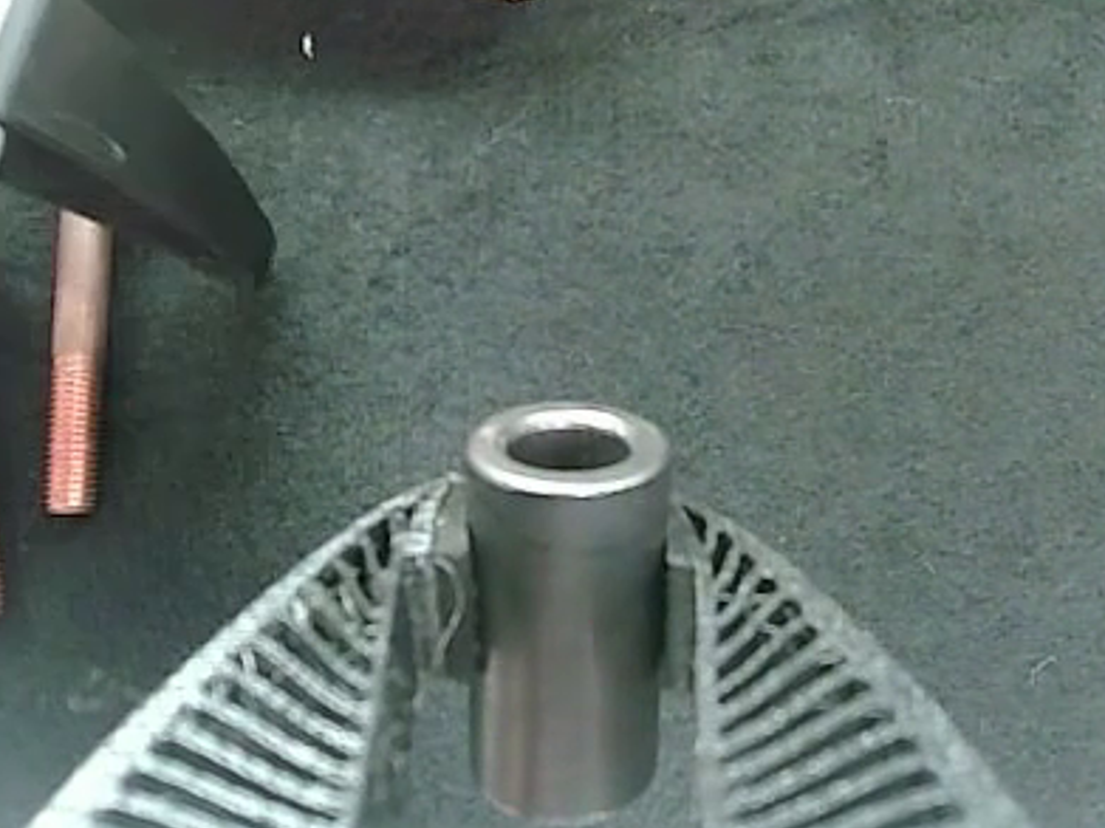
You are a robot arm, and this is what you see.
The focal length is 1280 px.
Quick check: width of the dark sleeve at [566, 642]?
1.8 cm
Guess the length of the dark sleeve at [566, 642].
4.2 cm
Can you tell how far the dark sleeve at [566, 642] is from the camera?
12.2 cm
